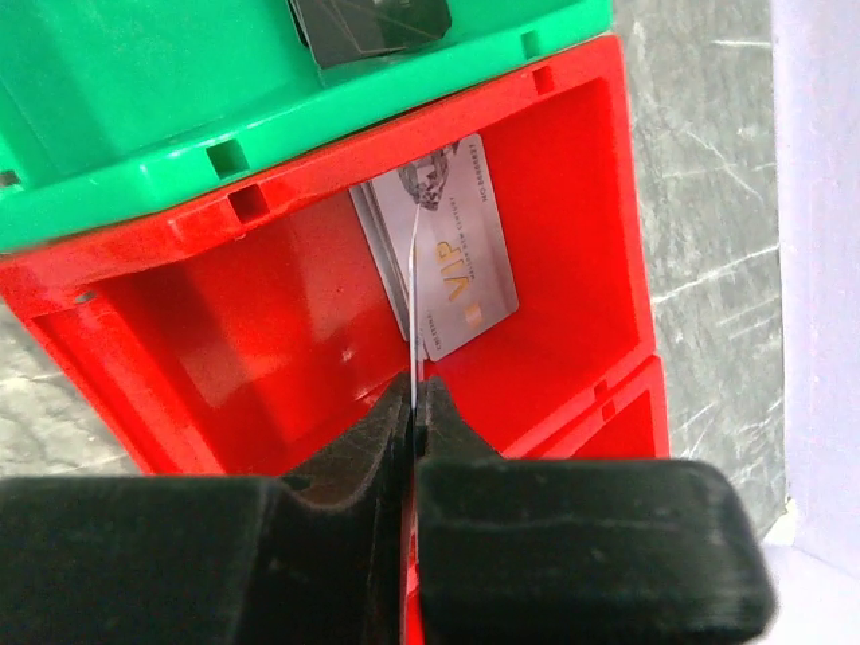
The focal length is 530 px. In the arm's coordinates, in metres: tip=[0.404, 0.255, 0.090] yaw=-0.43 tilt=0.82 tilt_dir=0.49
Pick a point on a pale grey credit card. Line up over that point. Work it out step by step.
Pale grey credit card: at (466, 292)
Spot straight below the gripper: (326, 318)
Offset right in the image ≈ 0.062 m
Offset up in the image ≈ 0.006 m
Image right, in the arm's axes = (cos(yaw), sin(yaw)) = (cos(-0.43), sin(-0.43)) = (0.909, -0.417)
Image up, in the arm's axes = (-sin(yaw), cos(yaw)) = (0.417, 0.909)
Move = offset right · image right + offset up · image up = 0.062 · (0.909, -0.417) + 0.006 · (0.417, 0.909) = (0.059, -0.020) m
Target = tip + move = (0.404, 0.255) + (0.059, -0.020) = (0.463, 0.235) m
Length of the move = √(0.059² + (-0.020)²) = 0.062 m
Lined up before moving (within 0.02 m)? 0.062 ≥ 0.02, so no
